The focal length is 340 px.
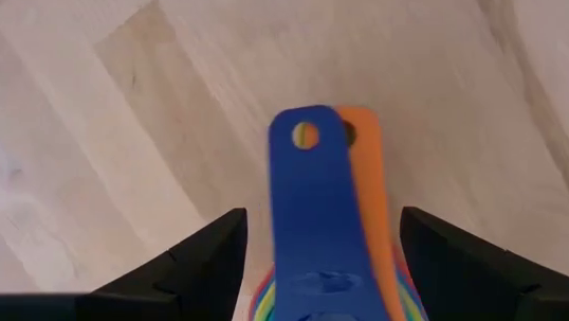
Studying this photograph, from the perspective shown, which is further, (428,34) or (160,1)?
(160,1)

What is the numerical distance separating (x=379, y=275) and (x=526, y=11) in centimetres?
14.1

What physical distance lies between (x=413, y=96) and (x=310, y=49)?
2.29 inches

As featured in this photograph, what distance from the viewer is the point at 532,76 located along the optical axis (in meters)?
0.16

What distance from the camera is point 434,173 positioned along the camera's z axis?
178 millimetres

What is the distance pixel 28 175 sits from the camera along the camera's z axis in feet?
0.75

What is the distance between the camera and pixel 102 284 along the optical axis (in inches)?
9.21

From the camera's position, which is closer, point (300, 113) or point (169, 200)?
point (300, 113)

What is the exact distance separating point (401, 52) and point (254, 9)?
0.08 metres

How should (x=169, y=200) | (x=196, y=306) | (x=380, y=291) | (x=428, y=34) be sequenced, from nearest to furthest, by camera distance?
(x=196, y=306) → (x=380, y=291) → (x=428, y=34) → (x=169, y=200)

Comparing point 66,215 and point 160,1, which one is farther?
point 66,215

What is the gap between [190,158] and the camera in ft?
0.67

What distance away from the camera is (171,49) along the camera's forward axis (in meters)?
0.19

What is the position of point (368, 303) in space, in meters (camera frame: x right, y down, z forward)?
(0.030, 0.051, 0.120)

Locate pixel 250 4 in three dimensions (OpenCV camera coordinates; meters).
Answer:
(-0.018, -0.081, 0.181)

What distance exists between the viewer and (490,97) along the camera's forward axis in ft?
0.55

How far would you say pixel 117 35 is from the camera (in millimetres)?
198

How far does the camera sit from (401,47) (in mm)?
170

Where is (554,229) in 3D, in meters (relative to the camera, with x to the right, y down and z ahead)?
(0.141, 0.036, 0.171)

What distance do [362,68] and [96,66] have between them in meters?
0.15

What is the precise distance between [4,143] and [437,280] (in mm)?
266

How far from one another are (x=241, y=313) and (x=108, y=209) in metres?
0.11

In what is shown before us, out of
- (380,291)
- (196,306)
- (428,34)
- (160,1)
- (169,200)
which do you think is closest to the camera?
(196,306)
